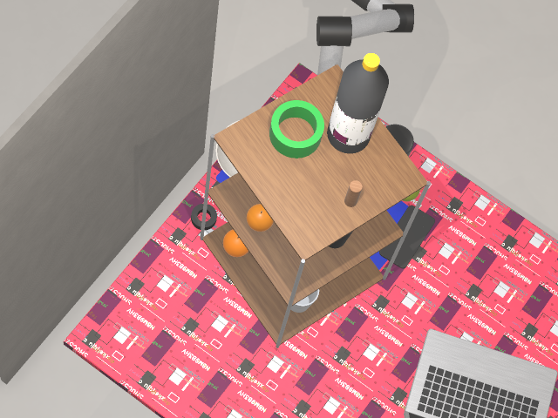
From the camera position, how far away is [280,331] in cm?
317.4

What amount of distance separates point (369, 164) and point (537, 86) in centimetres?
194.4

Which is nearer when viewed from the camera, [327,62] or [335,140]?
[335,140]

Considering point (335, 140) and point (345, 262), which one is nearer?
point (335, 140)

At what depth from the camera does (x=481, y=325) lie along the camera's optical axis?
3.348 meters

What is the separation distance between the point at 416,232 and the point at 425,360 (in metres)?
0.318

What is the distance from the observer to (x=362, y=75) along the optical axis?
2.611m

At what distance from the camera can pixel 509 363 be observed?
3305 mm

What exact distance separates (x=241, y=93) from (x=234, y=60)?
4.76 inches

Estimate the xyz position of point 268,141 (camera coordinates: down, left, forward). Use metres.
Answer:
(-0.135, 0.020, 2.852)

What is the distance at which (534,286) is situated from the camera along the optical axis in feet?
11.143

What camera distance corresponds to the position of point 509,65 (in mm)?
4675

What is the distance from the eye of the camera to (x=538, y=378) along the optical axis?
129.83 inches

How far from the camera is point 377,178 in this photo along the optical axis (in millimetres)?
2843

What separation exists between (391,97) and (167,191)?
799 mm

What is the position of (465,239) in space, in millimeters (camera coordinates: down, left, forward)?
(74, -446, 3427)

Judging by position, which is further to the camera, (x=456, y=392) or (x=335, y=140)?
(x=456, y=392)
